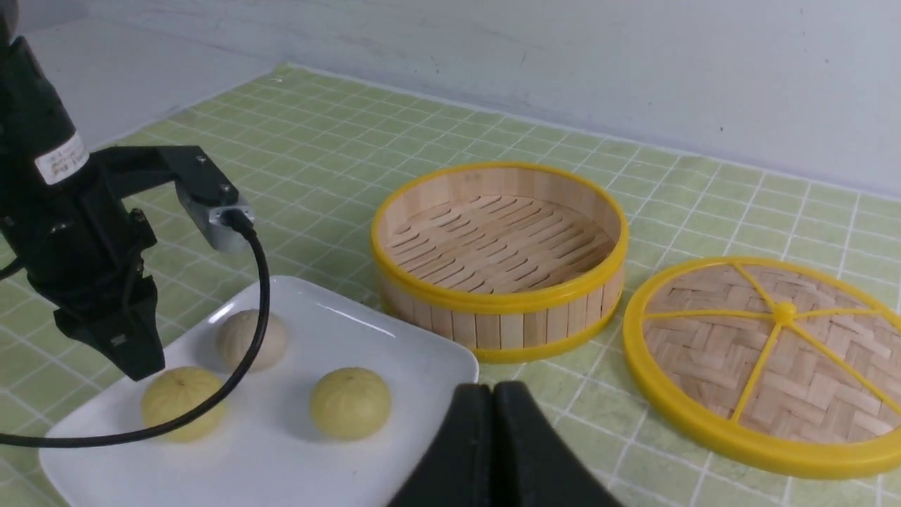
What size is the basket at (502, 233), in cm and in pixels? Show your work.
Physical size: about 20.1 cm
Edge pixels: (376, 262), (624, 262)
Size in pixels = 624 - 376 = 248 px
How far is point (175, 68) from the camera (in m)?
1.090
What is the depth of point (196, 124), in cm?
90.3
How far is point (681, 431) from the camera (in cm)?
44.3
